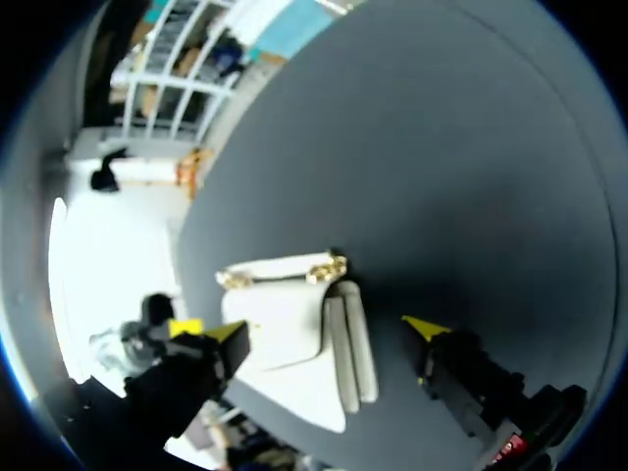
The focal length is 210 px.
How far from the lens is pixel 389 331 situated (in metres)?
0.159

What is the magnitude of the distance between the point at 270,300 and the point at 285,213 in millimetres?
105

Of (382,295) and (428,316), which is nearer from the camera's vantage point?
(428,316)

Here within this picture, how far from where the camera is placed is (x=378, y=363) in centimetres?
16.5

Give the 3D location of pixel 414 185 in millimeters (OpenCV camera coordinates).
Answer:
(66, -43, 140)

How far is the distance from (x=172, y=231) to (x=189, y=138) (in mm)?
1825

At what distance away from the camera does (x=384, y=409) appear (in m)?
0.159

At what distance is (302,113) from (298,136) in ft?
0.106

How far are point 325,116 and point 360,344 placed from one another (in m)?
0.221

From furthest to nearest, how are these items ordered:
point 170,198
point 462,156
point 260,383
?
point 170,198
point 260,383
point 462,156

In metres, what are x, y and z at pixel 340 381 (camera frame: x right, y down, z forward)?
(0.013, 0.104, 0.135)

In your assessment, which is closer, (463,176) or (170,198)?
(463,176)

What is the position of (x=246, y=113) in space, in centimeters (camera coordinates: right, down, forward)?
(-14.0, -23.7, 30.5)

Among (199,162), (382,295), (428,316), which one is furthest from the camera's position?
(199,162)

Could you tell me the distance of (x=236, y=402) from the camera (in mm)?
479

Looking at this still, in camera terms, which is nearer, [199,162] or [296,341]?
[296,341]

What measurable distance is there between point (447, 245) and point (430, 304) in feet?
0.147

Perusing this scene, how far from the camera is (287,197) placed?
235mm

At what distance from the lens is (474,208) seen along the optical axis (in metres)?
0.112

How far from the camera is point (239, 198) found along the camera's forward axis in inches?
12.38

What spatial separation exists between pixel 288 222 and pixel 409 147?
0.150 meters

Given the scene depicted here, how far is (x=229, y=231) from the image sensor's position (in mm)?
347

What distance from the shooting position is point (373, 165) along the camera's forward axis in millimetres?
161
